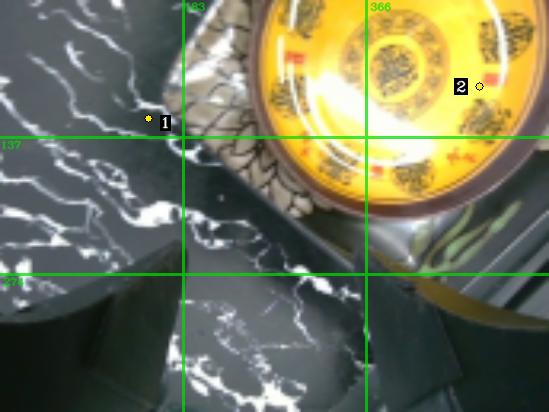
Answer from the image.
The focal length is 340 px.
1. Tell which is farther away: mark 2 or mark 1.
Mark 1
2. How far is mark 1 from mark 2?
About 18.2 cm
